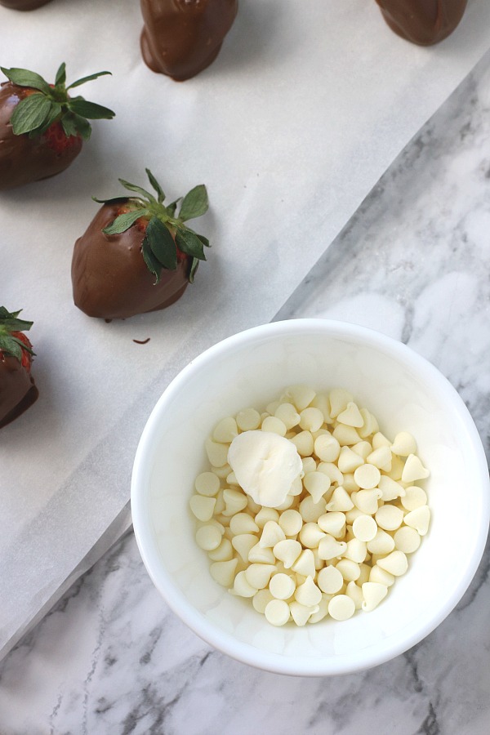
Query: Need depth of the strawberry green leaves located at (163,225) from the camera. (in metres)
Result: The strawberry green leaves located at (163,225) sits about 0.370 metres away.
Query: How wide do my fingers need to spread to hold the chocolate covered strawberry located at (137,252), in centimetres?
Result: About 4.5 centimetres.
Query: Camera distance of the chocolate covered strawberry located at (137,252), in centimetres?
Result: About 37.2 centimetres.
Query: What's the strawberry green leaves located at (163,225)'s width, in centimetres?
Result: Best guess: 4.0 centimetres.
